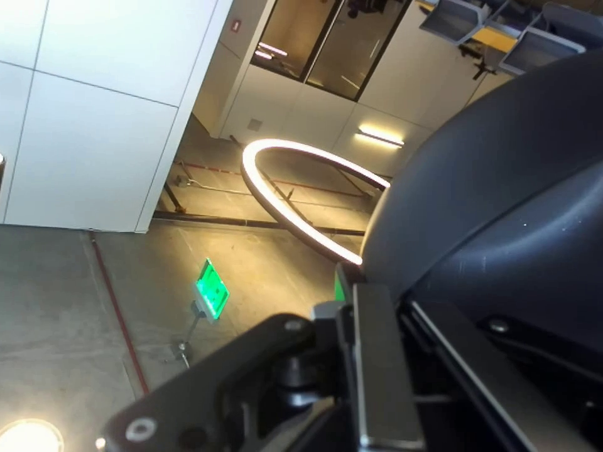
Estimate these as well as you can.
**Work out how far pixel x=340, y=34 is from the camera's viewpoint.**
Approx. 6.31 meters

**Which is the more distant of pixel x=355, y=149 and pixel x=256, y=274?**
Pixel x=355, y=149

**In the actual world, pixel x=21, y=102 is how far from pixel x=384, y=71?**
Approx. 5.08 meters

**Depth estimate for pixel x=384, y=71, please.**
Approx. 6.60 meters

**What depth would a depth sensor at the camera report for pixel x=21, y=102?**
Approx. 2.62 meters

**Using depth, how far is pixel x=551, y=255 from pixel x=495, y=124?**
Approx. 0.12 meters

